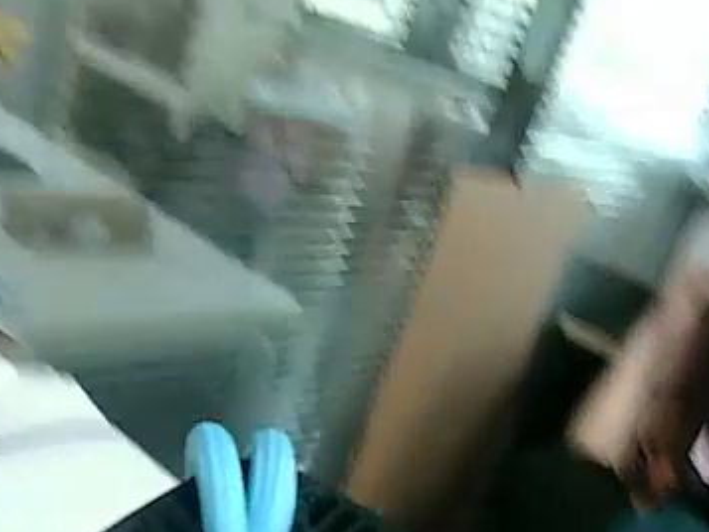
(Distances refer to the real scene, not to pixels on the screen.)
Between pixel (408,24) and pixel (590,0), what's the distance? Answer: 0.37 metres
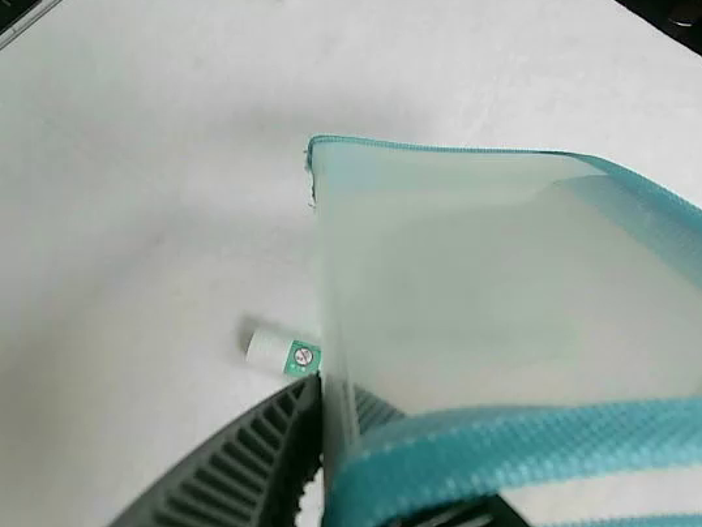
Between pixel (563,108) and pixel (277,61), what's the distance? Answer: 0.19 metres
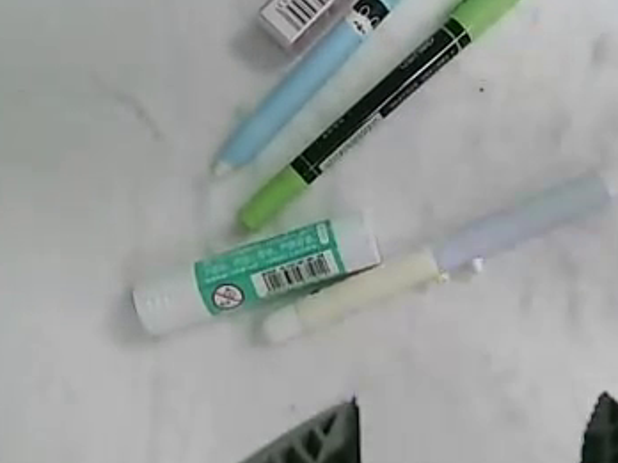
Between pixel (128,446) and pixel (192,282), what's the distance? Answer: 0.06 metres
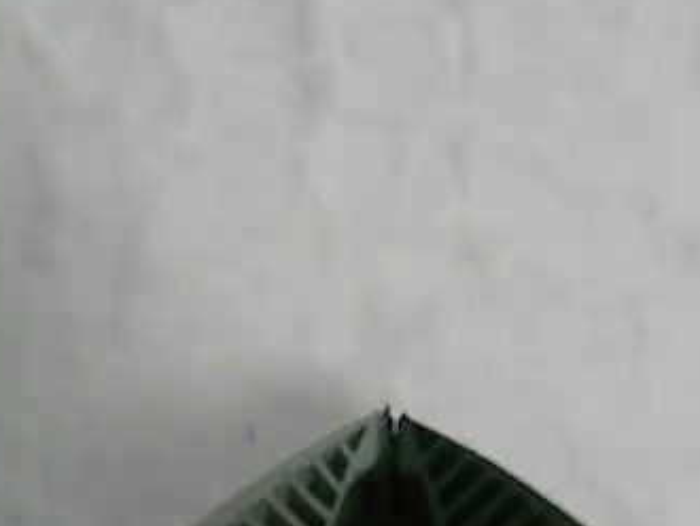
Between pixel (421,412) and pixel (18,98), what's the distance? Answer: 0.09 metres
